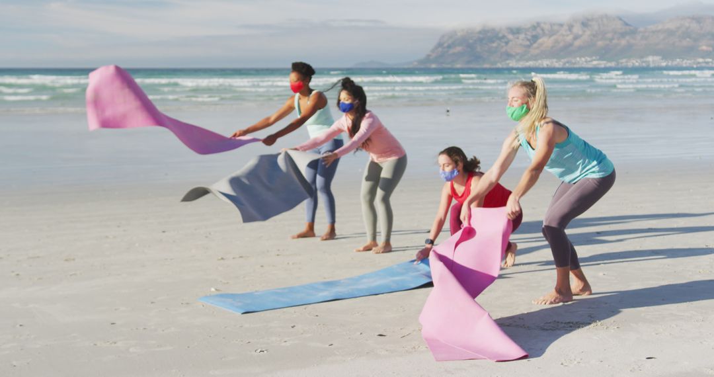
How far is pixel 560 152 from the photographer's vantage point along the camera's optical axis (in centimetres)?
531

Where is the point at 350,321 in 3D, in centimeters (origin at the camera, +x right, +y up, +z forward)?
(-5, -87, 526)

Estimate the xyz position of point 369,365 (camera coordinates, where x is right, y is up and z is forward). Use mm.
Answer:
(70, -965, 4371)

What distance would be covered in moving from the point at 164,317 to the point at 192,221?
12.3 feet

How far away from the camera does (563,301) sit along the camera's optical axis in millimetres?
5531

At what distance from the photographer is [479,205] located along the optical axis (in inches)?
250

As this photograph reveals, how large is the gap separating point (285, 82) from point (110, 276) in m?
42.3

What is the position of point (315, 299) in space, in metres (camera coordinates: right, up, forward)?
(-0.30, -0.79, 5.73)

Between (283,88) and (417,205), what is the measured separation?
110 ft

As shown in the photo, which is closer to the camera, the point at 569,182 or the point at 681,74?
the point at 569,182

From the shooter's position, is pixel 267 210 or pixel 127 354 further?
pixel 267 210

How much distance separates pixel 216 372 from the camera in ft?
14.1

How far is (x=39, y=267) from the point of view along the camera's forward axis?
688 centimetres

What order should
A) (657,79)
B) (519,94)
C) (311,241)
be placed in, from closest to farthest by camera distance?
(519,94) → (311,241) → (657,79)

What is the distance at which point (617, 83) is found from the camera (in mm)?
52438

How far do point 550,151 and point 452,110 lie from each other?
76.3 ft

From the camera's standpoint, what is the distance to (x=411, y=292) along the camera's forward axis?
19.6ft

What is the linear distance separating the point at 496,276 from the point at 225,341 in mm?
1718

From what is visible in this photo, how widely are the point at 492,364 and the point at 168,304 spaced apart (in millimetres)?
2494

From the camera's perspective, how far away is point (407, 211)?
31.7ft

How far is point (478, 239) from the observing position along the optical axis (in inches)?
203

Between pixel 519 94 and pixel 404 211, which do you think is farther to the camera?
pixel 404 211

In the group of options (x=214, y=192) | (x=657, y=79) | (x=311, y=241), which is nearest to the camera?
(x=214, y=192)
